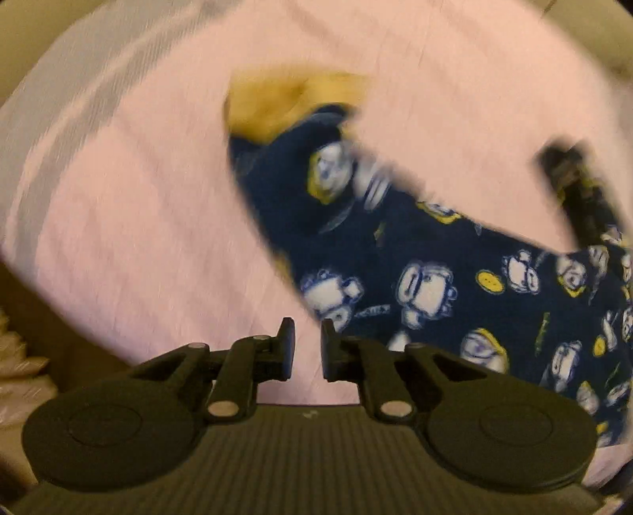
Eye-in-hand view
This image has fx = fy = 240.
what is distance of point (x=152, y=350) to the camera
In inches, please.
about 7.6 inches
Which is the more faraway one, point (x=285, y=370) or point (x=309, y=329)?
point (x=309, y=329)
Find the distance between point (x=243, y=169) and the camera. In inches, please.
about 8.9 inches
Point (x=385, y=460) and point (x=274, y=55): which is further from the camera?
point (x=274, y=55)
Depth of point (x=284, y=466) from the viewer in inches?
about 1.5 inches
